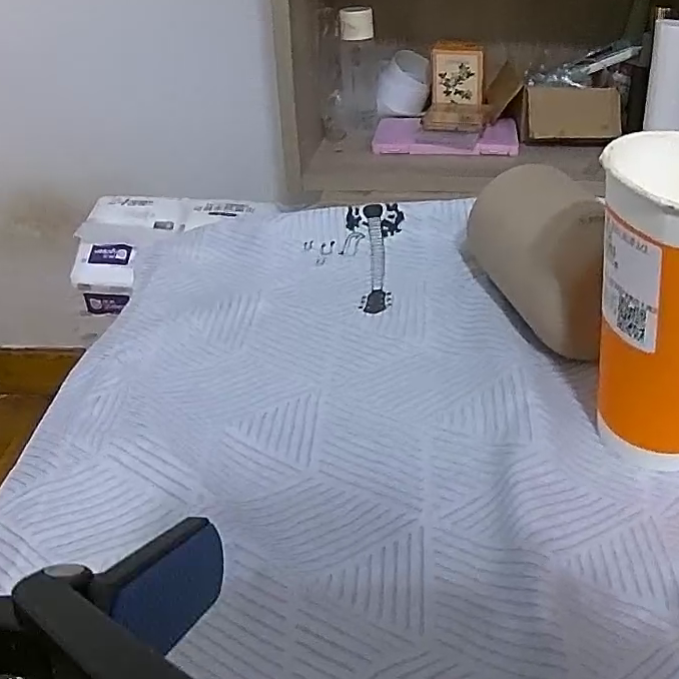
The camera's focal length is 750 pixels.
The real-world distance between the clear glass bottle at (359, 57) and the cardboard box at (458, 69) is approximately 12.9cm.
